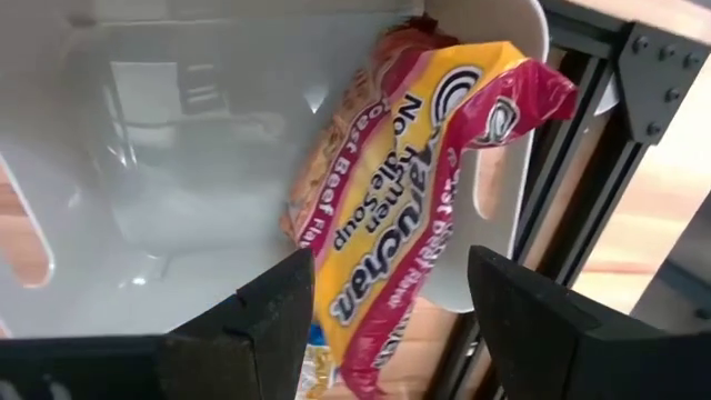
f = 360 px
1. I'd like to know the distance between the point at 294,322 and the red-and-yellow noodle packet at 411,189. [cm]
Looks like 5.9 cm.
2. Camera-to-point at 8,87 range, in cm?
Around 15.8 cm.
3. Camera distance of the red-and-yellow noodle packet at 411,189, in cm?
It's about 12.1 cm away.
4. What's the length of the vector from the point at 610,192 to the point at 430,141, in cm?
About 19.6 cm apart.
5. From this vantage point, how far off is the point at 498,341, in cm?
Approximately 8.8 cm.
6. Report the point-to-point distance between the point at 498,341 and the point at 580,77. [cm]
Close to 17.9 cm.
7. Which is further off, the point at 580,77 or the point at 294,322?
It's the point at 580,77.
